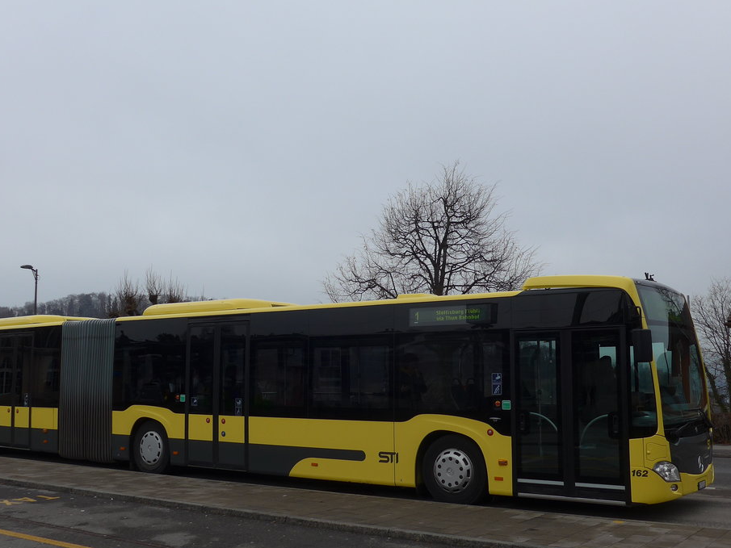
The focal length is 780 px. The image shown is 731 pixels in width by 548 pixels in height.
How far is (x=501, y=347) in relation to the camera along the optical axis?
428 inches

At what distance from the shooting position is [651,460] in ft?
31.5

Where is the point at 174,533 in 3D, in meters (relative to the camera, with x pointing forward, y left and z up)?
(9.11, 2.26, -3.06)

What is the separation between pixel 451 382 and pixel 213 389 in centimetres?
484

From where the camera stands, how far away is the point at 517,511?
10.3m

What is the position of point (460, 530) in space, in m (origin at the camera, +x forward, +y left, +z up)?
(8.91, -1.08, -2.92)

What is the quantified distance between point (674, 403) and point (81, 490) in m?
8.80

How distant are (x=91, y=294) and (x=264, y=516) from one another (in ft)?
135

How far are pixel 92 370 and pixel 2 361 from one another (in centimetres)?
333

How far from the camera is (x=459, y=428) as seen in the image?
36.1 feet

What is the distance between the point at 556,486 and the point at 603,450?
78cm

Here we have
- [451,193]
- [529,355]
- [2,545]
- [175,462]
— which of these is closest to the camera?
[2,545]

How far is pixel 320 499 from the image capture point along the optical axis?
440 inches

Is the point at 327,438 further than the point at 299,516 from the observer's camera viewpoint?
Yes

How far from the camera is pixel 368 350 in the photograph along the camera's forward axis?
477 inches

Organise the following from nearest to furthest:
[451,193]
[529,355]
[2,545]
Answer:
1. [2,545]
2. [529,355]
3. [451,193]

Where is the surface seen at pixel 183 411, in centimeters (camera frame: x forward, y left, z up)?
(1434, 336, -254)

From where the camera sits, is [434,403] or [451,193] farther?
[451,193]

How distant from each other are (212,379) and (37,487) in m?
3.38

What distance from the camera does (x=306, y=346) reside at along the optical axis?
1284cm

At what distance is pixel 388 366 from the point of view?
11.8 m

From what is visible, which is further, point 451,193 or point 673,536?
point 451,193

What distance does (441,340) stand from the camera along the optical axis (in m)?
11.4
